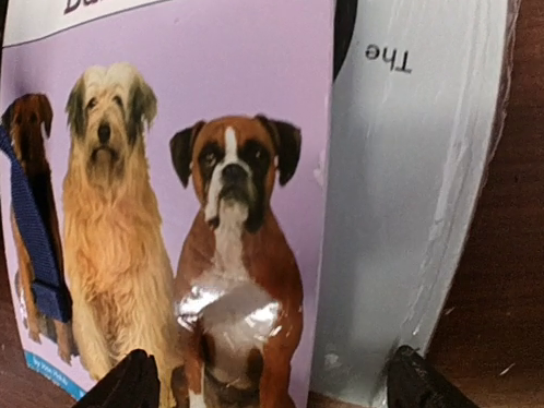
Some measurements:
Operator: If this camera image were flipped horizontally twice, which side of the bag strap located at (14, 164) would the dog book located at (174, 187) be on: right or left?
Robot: right
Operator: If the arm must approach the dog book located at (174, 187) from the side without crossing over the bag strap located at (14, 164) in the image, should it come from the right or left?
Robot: right
